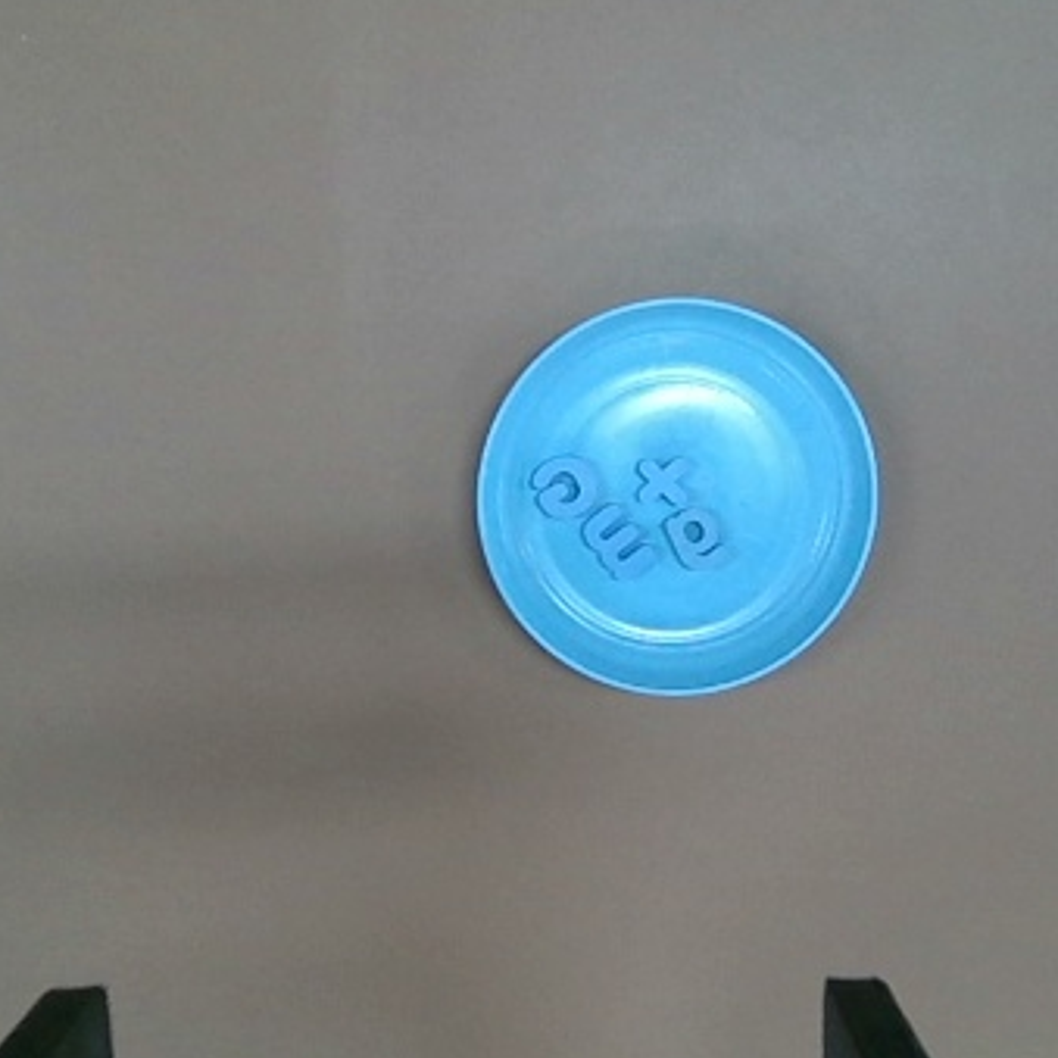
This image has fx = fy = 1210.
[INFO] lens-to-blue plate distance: 61 cm
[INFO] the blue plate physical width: 20 cm
